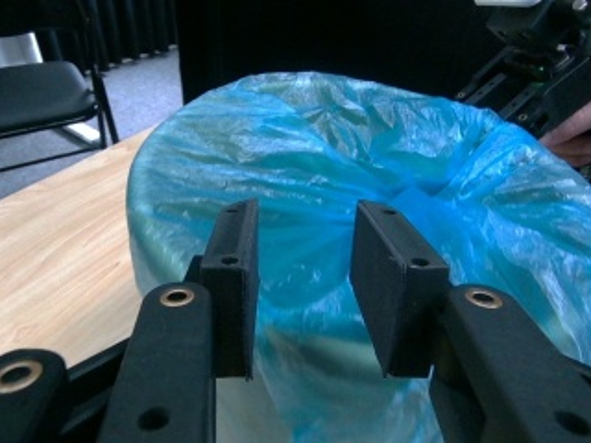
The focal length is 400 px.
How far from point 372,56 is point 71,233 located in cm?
115.5

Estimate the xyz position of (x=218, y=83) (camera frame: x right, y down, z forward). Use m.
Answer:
(-0.304, -0.542, 1.562)

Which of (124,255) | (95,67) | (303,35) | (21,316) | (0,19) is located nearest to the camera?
(21,316)

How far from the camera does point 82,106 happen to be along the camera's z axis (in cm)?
103.8

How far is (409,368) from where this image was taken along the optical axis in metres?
0.082

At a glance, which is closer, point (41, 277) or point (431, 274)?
point (431, 274)

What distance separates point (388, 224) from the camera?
95mm

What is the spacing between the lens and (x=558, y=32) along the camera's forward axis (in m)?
0.256

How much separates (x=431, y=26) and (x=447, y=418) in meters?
1.317

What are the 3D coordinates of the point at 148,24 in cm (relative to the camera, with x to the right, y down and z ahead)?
(-91.7, -122.7, 243.7)

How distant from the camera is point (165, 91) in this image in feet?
7.068

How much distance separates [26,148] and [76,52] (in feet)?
2.416

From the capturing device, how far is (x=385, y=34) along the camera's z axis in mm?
1254

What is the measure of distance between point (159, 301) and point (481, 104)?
29.7 cm

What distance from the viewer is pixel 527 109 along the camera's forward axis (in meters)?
0.268

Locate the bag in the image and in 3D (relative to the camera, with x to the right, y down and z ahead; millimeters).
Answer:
(433,167), at (73, -29, 219)

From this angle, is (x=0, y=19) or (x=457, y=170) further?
(x=0, y=19)

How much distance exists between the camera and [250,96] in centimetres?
23.9
